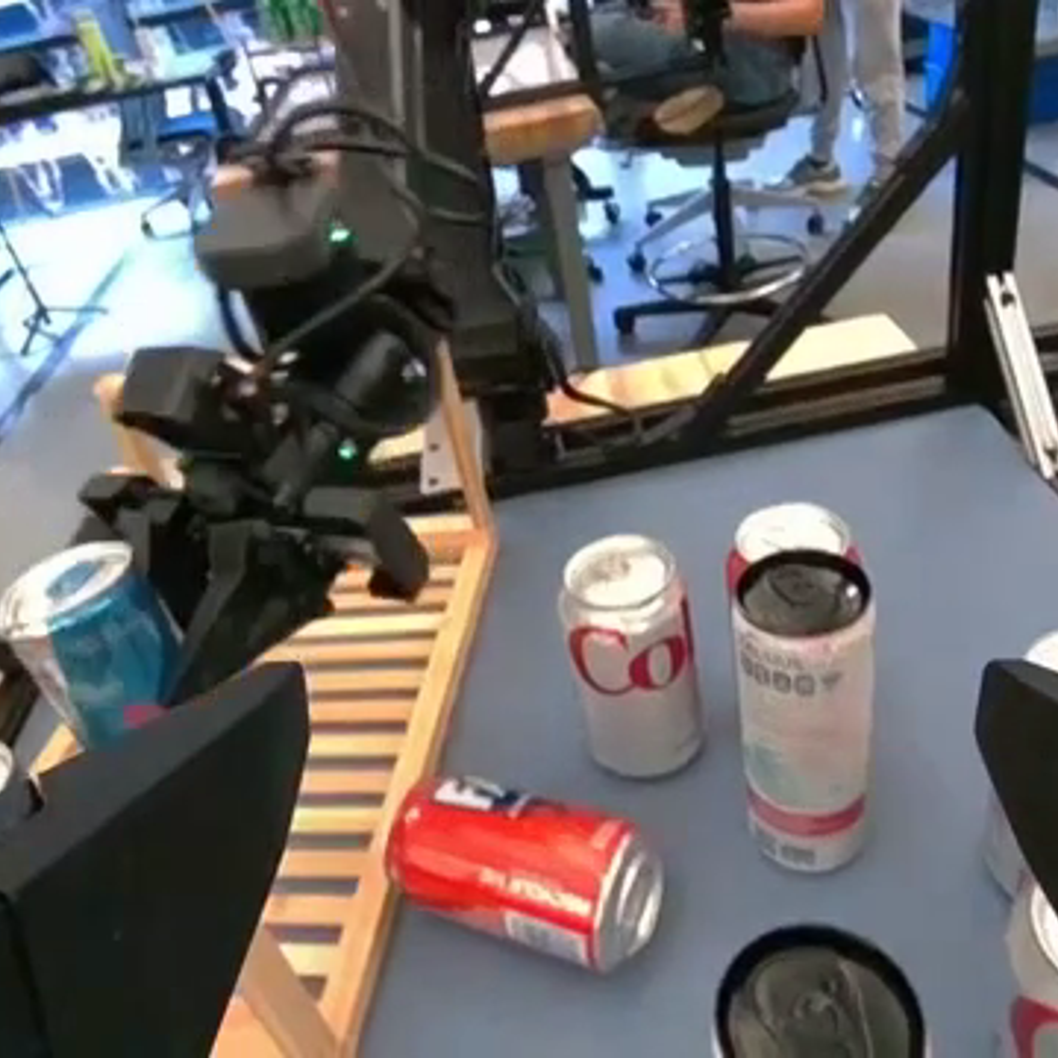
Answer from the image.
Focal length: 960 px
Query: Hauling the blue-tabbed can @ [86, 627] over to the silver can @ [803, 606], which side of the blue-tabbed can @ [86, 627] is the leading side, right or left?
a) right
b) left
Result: a
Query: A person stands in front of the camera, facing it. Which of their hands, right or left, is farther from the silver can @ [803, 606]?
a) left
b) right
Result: b
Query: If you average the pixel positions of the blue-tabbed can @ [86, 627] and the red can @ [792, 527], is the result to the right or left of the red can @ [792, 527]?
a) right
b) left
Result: b
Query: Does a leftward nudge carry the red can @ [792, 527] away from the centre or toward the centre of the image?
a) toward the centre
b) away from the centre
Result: a
